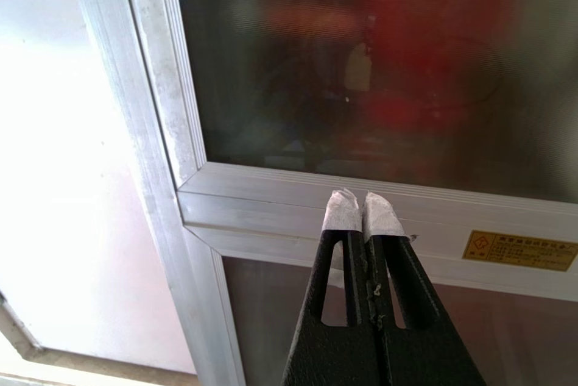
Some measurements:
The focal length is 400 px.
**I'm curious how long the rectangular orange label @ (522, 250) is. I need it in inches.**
around 3.7 inches

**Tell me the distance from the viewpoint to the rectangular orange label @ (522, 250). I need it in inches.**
I'd say 13.7 inches.

